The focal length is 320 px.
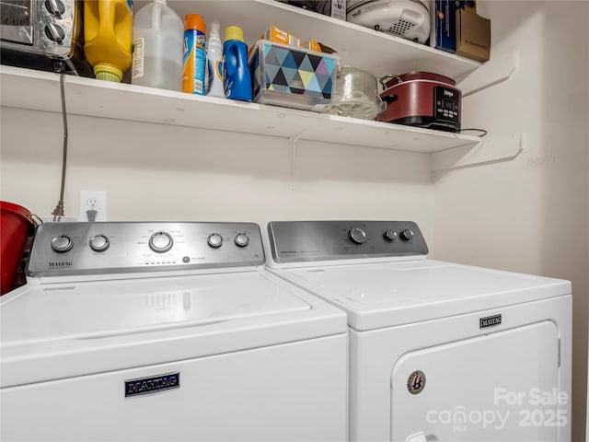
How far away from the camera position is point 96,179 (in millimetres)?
1156

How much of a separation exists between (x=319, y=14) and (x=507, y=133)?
93 centimetres

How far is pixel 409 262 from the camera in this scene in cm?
123

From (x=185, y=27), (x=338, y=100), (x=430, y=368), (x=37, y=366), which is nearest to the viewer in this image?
(x=37, y=366)

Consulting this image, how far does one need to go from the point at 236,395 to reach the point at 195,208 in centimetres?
90

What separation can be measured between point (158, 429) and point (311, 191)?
114 centimetres

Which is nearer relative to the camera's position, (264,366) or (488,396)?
(264,366)

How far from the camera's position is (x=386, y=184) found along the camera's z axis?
5.43 feet

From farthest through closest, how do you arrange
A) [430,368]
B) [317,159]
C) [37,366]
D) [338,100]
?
[317,159] → [338,100] → [430,368] → [37,366]

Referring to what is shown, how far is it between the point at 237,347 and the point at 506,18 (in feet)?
5.68

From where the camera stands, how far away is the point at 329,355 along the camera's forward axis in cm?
58

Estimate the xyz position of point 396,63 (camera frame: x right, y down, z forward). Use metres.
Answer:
(0.47, -0.73, 1.46)

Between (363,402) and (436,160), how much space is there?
1449mm

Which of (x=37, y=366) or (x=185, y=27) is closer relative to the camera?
(x=37, y=366)

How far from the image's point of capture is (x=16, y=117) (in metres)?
1.06

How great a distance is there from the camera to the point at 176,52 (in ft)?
3.23

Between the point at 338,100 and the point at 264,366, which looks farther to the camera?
the point at 338,100

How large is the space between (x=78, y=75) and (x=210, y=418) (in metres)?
0.94

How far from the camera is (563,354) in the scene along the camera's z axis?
86 centimetres

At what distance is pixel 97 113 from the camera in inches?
44.1

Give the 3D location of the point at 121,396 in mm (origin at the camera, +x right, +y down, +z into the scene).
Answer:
(-253, 257, 464)

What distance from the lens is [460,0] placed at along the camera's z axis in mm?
1422

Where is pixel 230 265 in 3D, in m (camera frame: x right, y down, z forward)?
(-0.20, 0.14, 0.98)
